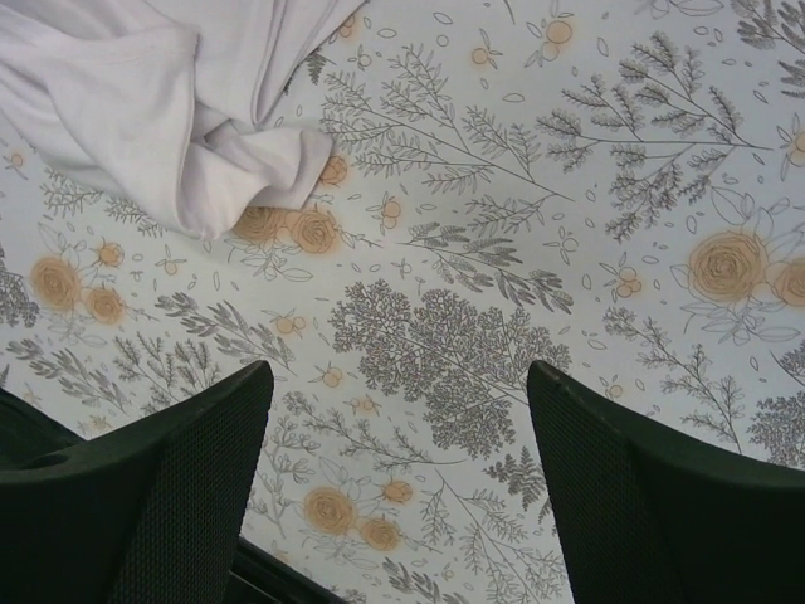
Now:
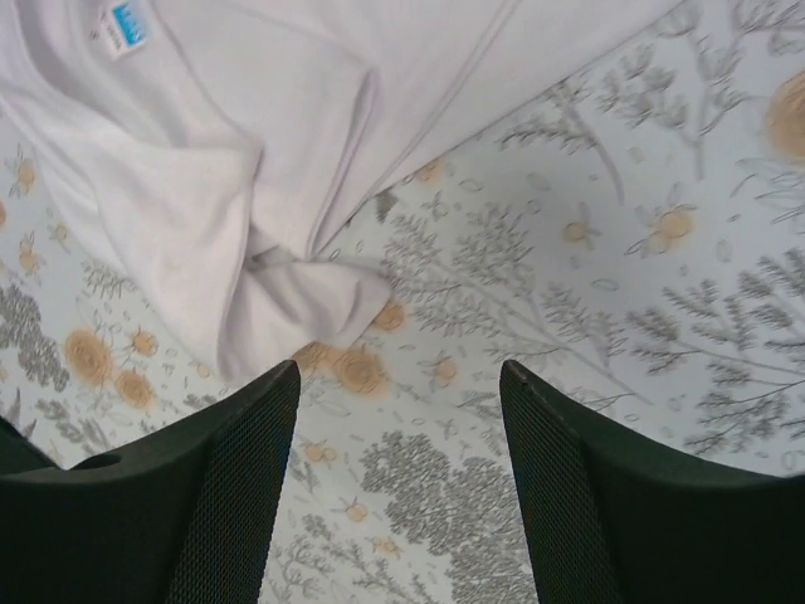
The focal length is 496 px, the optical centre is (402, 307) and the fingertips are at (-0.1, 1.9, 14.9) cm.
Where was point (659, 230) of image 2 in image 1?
[548, 40]
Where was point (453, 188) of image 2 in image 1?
[372, 38]
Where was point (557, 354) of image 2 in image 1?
[485, 171]
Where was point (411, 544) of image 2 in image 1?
[388, 396]
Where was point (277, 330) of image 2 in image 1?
[232, 182]
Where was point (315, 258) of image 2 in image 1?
[261, 126]
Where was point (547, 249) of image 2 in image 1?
[460, 77]
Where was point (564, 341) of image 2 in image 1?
[488, 158]
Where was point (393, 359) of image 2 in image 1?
[343, 211]
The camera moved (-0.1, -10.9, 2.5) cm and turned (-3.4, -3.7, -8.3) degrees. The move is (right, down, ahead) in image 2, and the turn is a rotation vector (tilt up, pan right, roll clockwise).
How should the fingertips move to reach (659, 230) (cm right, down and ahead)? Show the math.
Same point in image 1: (548, 40)
Lens distortion: small
Corrected for the turn = (548, 40) rotated by (3.4, 3.7, 8.3) degrees = (631, 22)
Parallax in y = 22 − 230 = -208 px
Pixels from centre = 22 − 307 = -285 px
Depth = (focal length × move down − pixels from centre × move ahead) / parallax = (496 × (-10.9) − (-285) × 2.5) / (-208) = (-5406.4 − (-712.5)) / (-208) = -4693.9 / (-208) = 22.6 cm
Right of the camera = (x − centre x) × depth / focal length = (659 − 402) × 22.6 / 496 = 11.7 cm
Down from the camera = (y − centre y) × depth / focal length = (230 − 307) × 22.6 / 496 = -3.5 cm
Offset = (right, down, depth) − fingertips = (11.7, -3.5, 22.6) − (-0.1, 1.9, 14.9) = (11.8, -5.4, 7.7) cm
Between the fingers? no
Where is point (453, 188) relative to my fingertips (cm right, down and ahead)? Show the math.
Same point in image 1: (372, 38)
Lens distortion: small
Corrected for the turn = (372, 38) rotated by (3.4, 3.7, 8.3) degrees = (446, -1)
Parallax in y = -1 − 188 = -189 px
Pixels from centre = -1 − 307 = -308 px
Depth = (focal length × move down − pixels from centre × move ahead) / parallax = (496 × (-10.9) − (-308) × 2.5) / (-189) = (-5406.4 − (-770)) / (-189) = -4636.4 / (-189) = 24.5 cm
Right of the camera = (x − centre x) × depth / focal length = (453 − 402) × 24.5 / 496 = 2.5 cm
Down from the camera = (y − centre y) × depth / focal length = (188 − 307) × 24.5 / 496 = -5.9 cm
Offset = (right, down, depth) − fingertips = (2.5, -5.9, 24.5) − (-0.1, 1.9, 14.9) = (2.6, -7.8, 9.6) cm
Between the fingers? no
